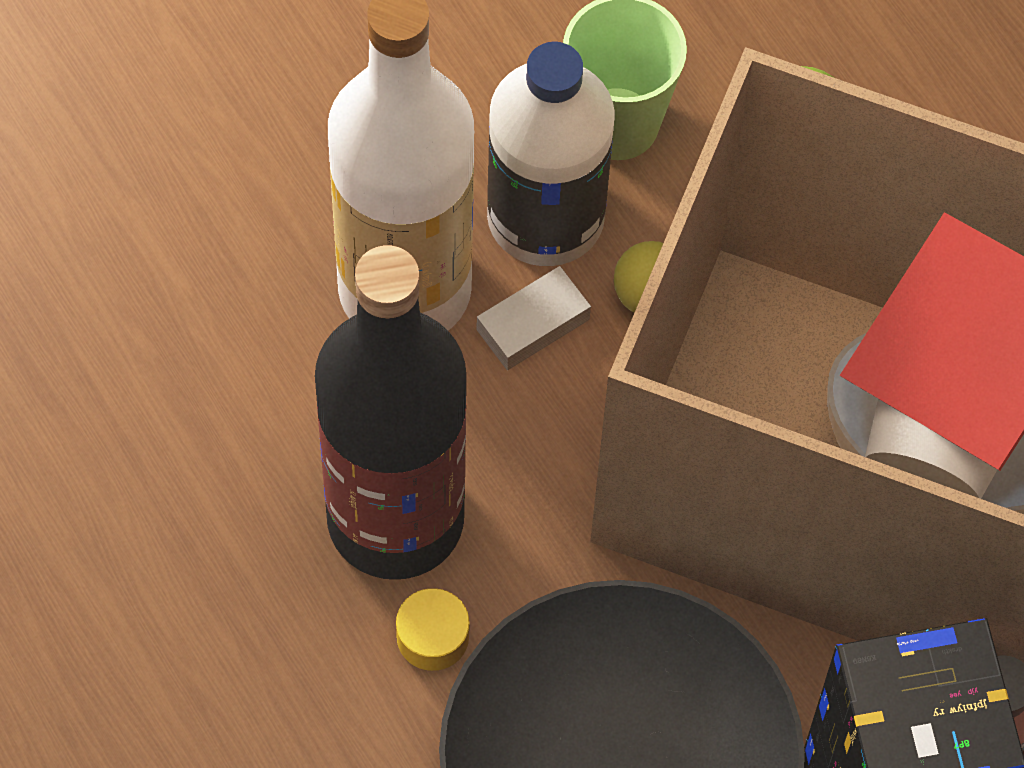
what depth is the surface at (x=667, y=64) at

6.3 feet

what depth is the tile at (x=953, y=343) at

5.6 feet

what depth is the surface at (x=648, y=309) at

5.5 feet

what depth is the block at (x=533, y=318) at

6.2 feet

